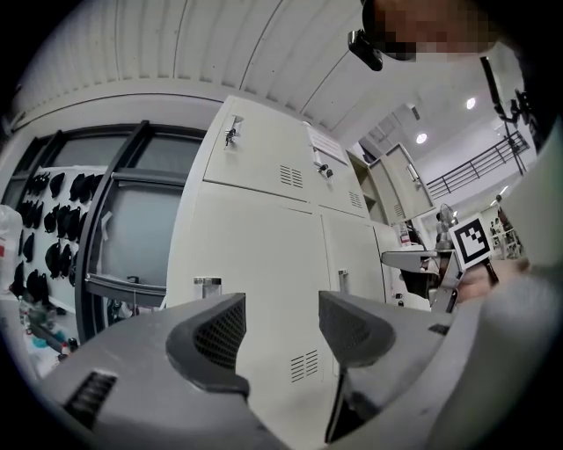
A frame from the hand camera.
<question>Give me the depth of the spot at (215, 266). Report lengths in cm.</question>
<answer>19.8 centimeters</answer>
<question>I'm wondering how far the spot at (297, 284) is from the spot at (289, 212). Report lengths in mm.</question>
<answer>159 millimeters</answer>
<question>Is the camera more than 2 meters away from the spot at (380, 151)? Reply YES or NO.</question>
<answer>YES</answer>
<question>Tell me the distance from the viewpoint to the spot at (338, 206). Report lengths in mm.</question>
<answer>406 millimeters</answer>
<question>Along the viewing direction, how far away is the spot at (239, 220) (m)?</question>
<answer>0.246 meters</answer>
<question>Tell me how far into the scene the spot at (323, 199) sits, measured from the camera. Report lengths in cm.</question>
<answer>38.2 centimeters</answer>
